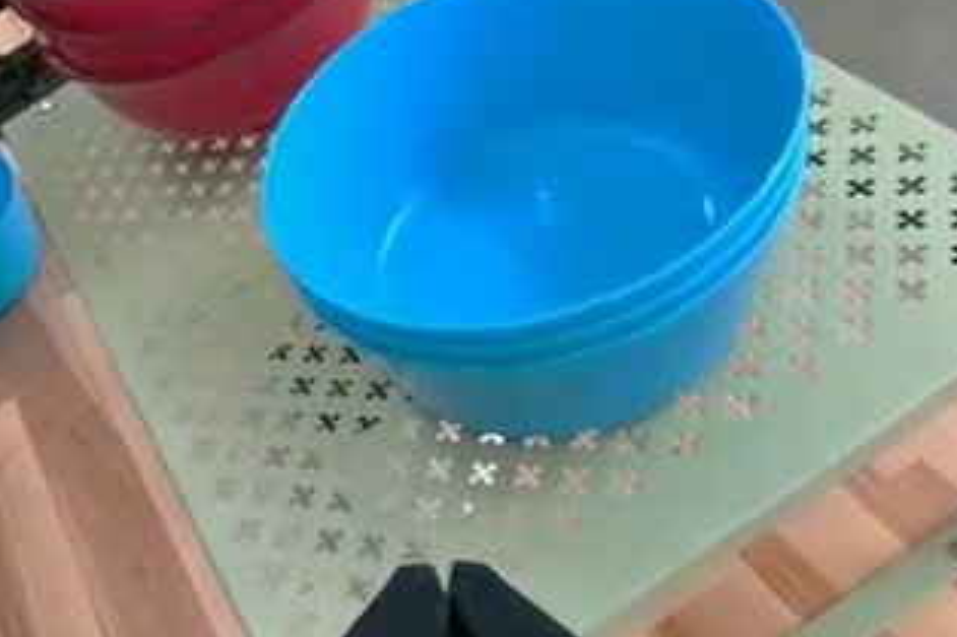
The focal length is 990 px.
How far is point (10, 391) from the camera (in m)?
0.525
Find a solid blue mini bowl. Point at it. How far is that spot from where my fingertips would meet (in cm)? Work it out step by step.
Where the fingertips would meet: at (452, 605), depth ≈ 10.9 cm
Solid blue mini bowl: at (504, 187), depth ≈ 25.9 cm
Ahead = object depth − fingertip depth = 25.9 − 10.9 = 15.0 cm
Right of the fingertips ≈ 2.8 cm
Down from the fingertips ≈ -8.4 cm
Distance = √(ahead² + right² + down²) = √(15.0² + 2.8² + (-8.4)²) = 17.4 cm
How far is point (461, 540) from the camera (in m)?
0.230
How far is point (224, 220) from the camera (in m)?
0.324
